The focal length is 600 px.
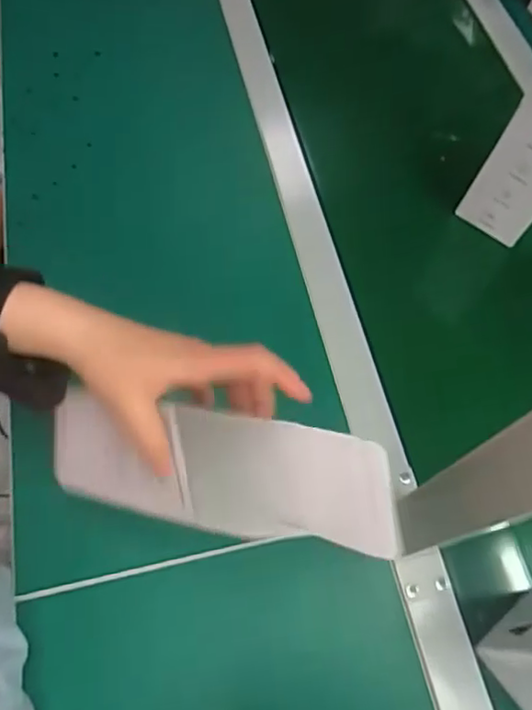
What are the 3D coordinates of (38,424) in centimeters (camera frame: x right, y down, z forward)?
(-18.7, 5.5, 49.9)

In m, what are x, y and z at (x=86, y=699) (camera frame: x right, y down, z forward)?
(-0.130, 0.244, 0.466)

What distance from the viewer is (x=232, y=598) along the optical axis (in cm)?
50.5

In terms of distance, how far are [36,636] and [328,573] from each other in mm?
228

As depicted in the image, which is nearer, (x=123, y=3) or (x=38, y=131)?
(x=38, y=131)

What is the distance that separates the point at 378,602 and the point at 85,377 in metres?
0.29

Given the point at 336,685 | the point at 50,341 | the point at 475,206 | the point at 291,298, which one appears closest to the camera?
the point at 50,341

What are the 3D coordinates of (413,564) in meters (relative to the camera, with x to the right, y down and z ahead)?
(0.119, 0.165, 0.517)

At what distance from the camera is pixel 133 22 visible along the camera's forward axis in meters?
0.88

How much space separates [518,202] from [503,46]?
441 mm

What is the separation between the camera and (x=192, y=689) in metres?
0.47

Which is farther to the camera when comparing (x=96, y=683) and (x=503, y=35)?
(x=503, y=35)

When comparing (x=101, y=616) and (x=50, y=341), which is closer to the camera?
(x=50, y=341)

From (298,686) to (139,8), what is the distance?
0.92m

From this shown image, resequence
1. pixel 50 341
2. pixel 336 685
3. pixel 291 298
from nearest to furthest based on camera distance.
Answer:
pixel 50 341
pixel 336 685
pixel 291 298

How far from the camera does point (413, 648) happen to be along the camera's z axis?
471 mm

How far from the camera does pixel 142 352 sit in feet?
1.13

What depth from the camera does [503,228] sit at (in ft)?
2.11

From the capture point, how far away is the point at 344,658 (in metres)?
0.48

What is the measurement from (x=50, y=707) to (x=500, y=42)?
99.3cm

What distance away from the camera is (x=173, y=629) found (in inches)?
19.45

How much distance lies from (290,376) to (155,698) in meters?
0.28

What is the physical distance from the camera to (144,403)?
1.122ft
